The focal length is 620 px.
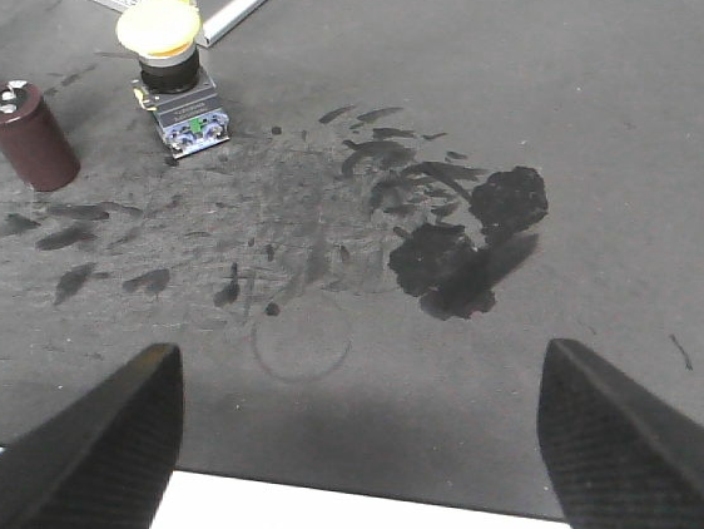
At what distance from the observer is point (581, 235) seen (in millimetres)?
312

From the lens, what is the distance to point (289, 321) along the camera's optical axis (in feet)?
0.943

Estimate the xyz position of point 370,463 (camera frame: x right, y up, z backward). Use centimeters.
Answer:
(0.7, -7.9, -25.2)

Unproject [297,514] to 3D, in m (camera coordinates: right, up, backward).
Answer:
(-0.019, -0.086, -0.220)

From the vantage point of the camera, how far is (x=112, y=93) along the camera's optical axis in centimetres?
37.9

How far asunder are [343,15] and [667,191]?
0.237m

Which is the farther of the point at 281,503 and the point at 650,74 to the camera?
the point at 650,74

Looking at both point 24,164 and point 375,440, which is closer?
point 375,440

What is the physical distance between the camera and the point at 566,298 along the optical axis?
29.2 centimetres

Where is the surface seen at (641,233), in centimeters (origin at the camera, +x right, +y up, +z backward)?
(14.6, 1.6, -31.2)

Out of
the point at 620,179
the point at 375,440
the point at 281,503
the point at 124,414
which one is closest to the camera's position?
the point at 124,414

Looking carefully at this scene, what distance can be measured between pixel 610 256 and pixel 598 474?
0.229 meters

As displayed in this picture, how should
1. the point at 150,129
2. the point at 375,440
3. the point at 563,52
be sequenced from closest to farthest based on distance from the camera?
the point at 375,440 → the point at 150,129 → the point at 563,52

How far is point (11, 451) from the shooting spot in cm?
8.2

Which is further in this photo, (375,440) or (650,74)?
(650,74)

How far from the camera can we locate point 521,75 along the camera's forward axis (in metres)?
0.382

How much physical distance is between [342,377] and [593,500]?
17.8 cm

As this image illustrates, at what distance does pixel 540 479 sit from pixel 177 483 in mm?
137

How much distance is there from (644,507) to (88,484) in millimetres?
72

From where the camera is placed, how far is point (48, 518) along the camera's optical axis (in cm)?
7.2

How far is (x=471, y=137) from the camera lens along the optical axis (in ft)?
1.156

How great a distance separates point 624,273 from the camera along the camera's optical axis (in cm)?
29.9

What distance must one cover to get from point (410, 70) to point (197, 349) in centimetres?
21.9
